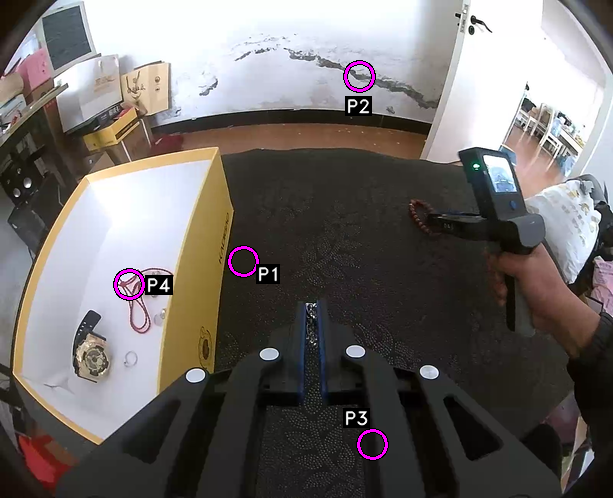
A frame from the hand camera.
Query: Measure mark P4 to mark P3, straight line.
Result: 32.5 cm
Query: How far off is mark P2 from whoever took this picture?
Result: 117.9 cm
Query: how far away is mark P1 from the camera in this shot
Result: 28.1 cm
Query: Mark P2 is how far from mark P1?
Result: 148.3 cm
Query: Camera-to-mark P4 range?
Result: 24.5 cm
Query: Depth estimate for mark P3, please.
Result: 4.1 cm
